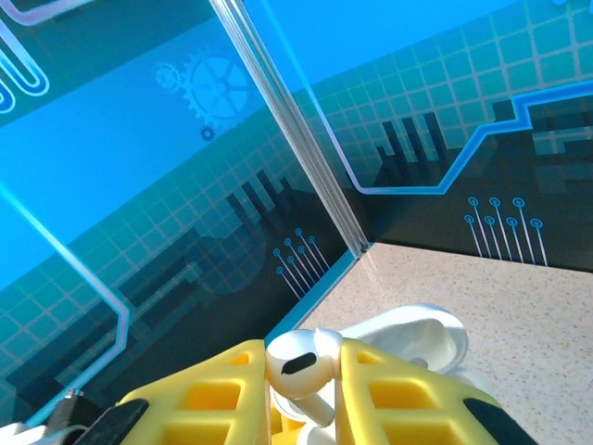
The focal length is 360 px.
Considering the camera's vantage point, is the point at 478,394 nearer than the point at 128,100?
Yes

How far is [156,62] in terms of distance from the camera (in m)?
0.652

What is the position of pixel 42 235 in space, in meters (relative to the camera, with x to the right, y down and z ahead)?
(-0.409, 0.016, 0.574)

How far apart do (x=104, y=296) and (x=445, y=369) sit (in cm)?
65.5

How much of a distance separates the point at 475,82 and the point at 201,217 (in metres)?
0.524

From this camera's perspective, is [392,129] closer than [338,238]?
Yes

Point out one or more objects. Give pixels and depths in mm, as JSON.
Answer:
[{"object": "white earbud", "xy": [298, 360], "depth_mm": 83}]

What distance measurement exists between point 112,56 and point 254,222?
399 millimetres

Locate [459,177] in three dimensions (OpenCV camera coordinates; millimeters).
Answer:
(273, -83, 612)

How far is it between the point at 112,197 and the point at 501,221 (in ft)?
2.188

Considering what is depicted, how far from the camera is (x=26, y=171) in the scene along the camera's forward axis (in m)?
0.557

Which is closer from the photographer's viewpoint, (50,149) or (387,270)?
(50,149)

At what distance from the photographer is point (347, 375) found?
2.80 inches

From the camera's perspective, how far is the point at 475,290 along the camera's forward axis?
24.53 inches

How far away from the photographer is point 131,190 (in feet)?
2.118

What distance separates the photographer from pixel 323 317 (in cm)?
76.5

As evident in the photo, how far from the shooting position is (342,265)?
91.5 centimetres

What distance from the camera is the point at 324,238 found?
2.971 feet
